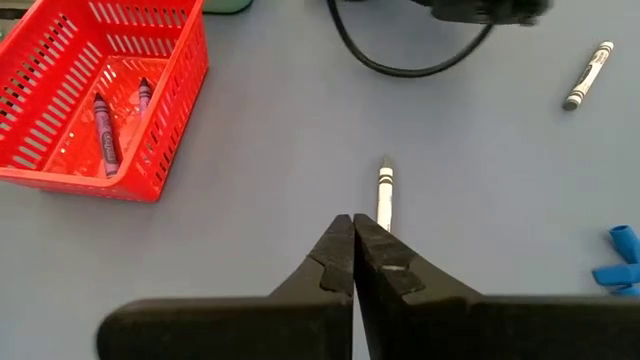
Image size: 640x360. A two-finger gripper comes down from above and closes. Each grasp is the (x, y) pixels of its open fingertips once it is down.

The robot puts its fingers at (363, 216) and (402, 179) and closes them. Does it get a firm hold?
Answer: No

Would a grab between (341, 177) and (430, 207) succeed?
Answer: Yes

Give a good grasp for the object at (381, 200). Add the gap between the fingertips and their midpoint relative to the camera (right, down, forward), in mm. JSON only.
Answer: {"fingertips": [[362, 188], [406, 195]], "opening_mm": 28, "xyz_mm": [43, 9, 211]}

